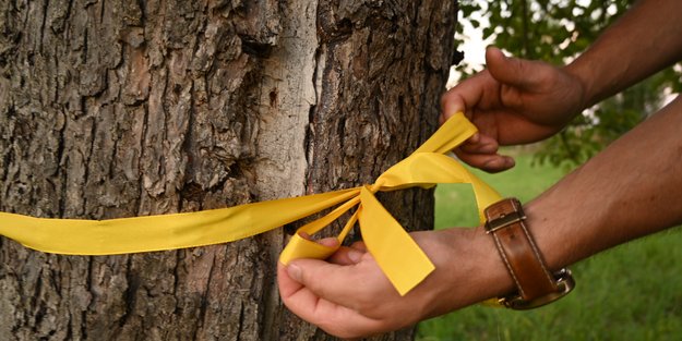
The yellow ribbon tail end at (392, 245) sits 0.598 metres from the camera.
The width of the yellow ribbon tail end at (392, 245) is 0.026 metres.
